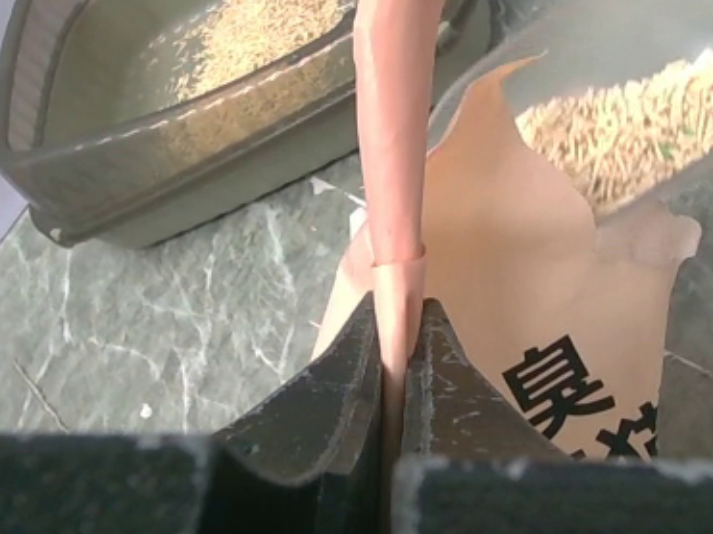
The pink bag seen at 567,315 has a depth from the camera of 0.182 meters.
The estimated depth of the surface at 412,225 from the camera is 0.125 meters.
The range from the camera to the surface at 466,139 is 0.170 meters.
The translucent plastic scoop seen at 673,48 is at a depth of 0.181 meters.
The estimated depth of the surface at 333,348 from the camera is 0.114 meters.
Comparing the surface at 164,116 and the surface at 417,16, the more distant object is the surface at 164,116.
